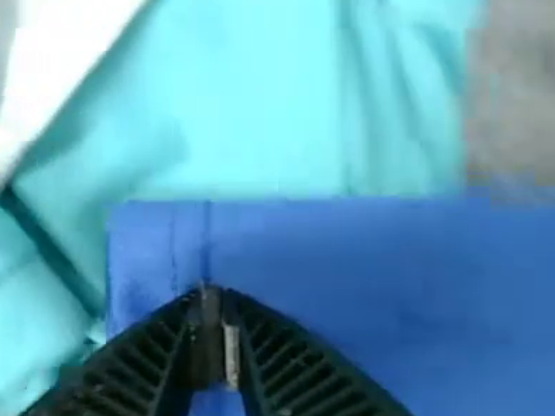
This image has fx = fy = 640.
The z-distance from the camera to the spot at pixel (78, 7) is 106 millimetres.
The z-distance from the camera to the teal shirt located at (280, 26) is 117 millimetres.
The z-distance from the camera to the spot at pixel (302, 161) is 124 millimetres.
The z-distance from the camera to the spot at pixel (403, 298) is 134 millimetres.
The z-distance from the camera to the spot at pixel (383, 40) is 121 millimetres.
